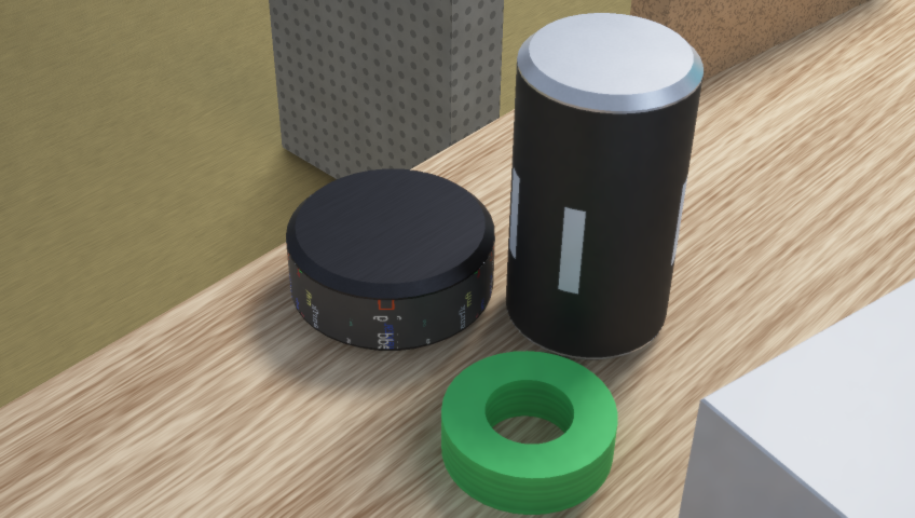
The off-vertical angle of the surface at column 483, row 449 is 90 degrees.
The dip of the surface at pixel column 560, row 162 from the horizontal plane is 90 degrees.
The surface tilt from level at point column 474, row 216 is 0 degrees.
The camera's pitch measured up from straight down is 51 degrees.
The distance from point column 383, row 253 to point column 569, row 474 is 4.8 inches.
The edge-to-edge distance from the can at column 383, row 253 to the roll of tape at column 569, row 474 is 1.2 inches.
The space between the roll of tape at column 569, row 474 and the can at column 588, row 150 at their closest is 0.6 inches.
